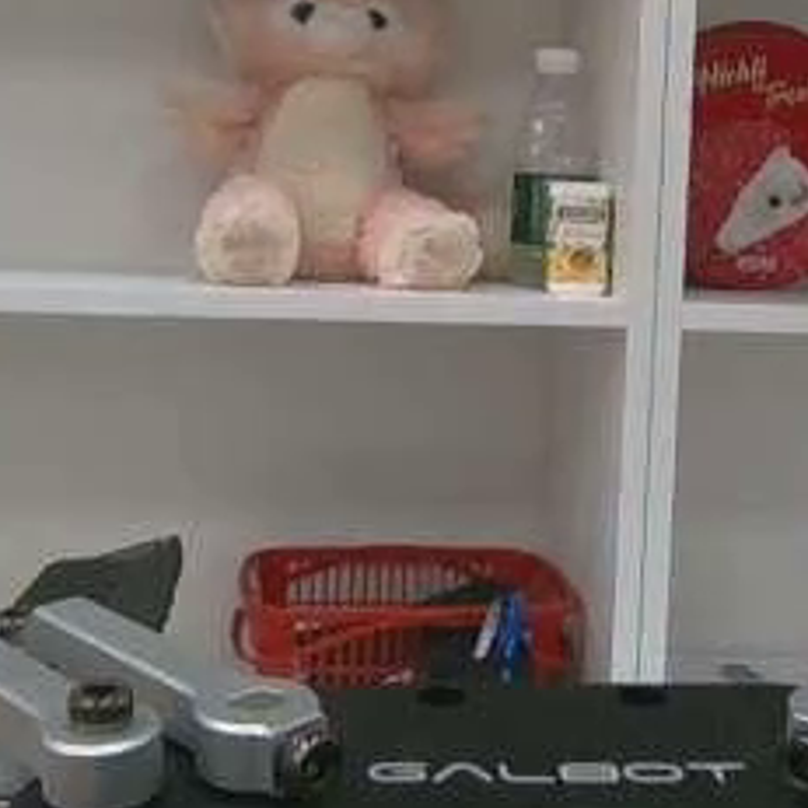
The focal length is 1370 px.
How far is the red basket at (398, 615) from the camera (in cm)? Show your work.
Actual size ~ 25.5 cm
Opposite edges: (236, 615), (582, 615)
Size in pixels = 582 - 236 = 346 px
Distance from the camera = focal length * actual size / size in pixels = 1370 * 25.5 / 346 = 101.0 cm
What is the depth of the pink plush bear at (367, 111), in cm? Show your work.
Actual size ~ 21.6 cm
Opposite edges: (183, 111), (470, 111)
Size in pixels = 470 - 183 = 287 px
Distance from the camera = focal length * actual size / size in pixels = 1370 * 21.6 / 287 = 103.1 cm
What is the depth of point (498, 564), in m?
1.158
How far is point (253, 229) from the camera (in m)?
0.919
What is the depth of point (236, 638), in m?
1.015
